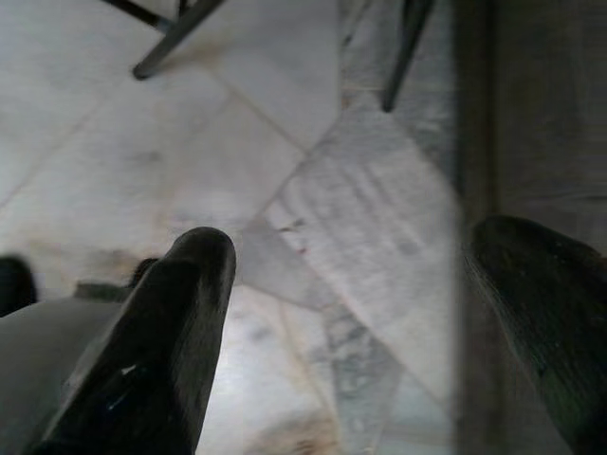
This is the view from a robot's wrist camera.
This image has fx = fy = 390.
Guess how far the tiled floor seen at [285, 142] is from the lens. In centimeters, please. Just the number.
65.4
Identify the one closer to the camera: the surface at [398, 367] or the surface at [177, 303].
surface at [177, 303]
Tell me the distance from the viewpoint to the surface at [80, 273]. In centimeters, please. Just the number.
60.5
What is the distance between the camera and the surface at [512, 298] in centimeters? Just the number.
8.0
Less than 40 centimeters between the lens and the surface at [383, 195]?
no
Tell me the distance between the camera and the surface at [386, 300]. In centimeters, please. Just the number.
66.8
